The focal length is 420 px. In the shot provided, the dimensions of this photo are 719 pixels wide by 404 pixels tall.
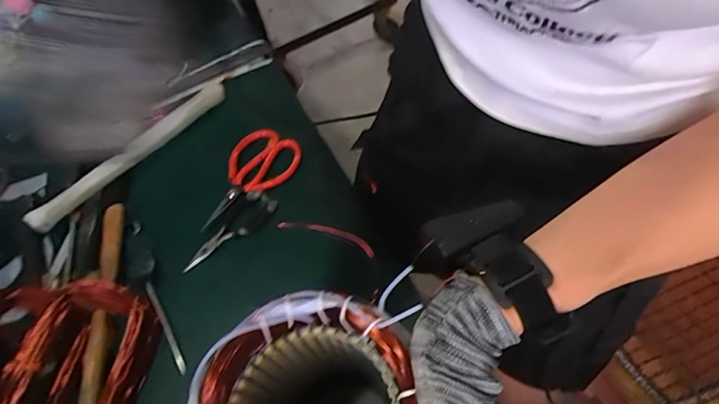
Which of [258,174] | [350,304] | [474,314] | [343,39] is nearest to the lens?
[474,314]

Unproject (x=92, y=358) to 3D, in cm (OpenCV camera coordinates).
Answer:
(-26.3, 15.4, 41.8)

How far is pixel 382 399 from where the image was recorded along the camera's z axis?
1.278ft

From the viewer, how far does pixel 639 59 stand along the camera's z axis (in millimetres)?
237

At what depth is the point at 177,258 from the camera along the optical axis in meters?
0.503

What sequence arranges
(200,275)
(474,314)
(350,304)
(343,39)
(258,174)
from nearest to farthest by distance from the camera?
(474,314), (350,304), (200,275), (258,174), (343,39)

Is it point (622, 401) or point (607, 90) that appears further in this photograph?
point (622, 401)

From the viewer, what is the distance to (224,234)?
19.99 inches

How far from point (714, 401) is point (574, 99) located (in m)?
0.507

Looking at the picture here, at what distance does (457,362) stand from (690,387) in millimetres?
508

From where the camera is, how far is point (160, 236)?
21.35 inches

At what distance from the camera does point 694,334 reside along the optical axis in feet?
1.929

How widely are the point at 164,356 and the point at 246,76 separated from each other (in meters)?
0.414

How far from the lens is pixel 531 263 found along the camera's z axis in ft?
0.814

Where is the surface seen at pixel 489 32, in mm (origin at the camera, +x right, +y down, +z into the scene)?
(78, -101, 254)

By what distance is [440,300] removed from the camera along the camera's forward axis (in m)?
0.264

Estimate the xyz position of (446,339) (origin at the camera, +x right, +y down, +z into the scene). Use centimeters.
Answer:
(4.9, 7.8, 24.1)

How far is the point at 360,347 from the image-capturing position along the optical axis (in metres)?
0.286

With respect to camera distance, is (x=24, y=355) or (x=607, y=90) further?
(x=24, y=355)

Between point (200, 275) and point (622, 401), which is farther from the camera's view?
point (622, 401)

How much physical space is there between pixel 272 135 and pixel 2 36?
1.194ft

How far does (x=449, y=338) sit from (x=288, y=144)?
398 mm

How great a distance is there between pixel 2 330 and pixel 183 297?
0.601ft
